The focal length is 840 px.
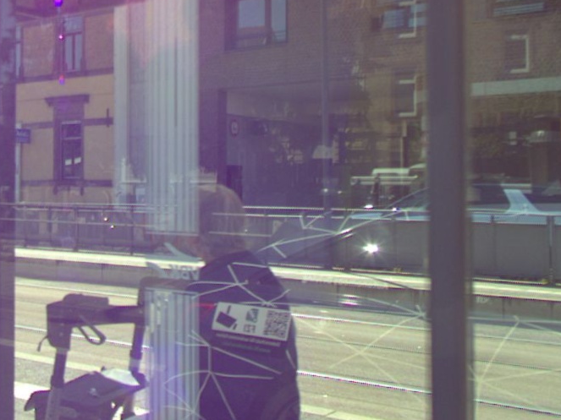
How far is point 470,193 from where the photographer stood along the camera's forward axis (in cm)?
187

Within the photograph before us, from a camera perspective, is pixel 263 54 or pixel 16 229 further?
pixel 16 229

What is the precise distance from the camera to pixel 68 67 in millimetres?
2365

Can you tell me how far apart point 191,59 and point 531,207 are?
12.7 meters

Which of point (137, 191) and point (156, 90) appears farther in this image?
point (137, 191)

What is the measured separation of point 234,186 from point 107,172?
442 mm

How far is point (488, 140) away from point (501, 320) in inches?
358

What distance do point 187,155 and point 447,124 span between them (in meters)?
0.71

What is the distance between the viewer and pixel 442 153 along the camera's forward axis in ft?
6.09

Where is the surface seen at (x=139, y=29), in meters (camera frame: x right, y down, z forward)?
(-0.36, -0.45, 2.16)

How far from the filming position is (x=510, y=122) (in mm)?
1895

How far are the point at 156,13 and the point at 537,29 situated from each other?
21.3 metres

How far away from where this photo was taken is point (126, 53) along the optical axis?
6.95 feet

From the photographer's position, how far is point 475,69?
1.94 metres

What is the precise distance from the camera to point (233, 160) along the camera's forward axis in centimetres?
220

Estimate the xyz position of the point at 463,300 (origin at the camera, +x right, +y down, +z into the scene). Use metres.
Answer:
(2.06, 1.03, 11.06)

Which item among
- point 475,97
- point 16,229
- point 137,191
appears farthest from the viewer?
point 16,229

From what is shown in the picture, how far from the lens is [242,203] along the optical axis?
8.66ft

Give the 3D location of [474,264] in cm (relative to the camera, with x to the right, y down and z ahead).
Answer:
(260, 73, 1314)

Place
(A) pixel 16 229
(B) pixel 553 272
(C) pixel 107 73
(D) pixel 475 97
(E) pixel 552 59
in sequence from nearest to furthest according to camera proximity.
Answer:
(D) pixel 475 97
(C) pixel 107 73
(B) pixel 553 272
(A) pixel 16 229
(E) pixel 552 59

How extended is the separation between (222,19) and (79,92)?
1.62ft

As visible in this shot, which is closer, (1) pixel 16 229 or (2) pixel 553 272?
(2) pixel 553 272

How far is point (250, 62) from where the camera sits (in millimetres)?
2162
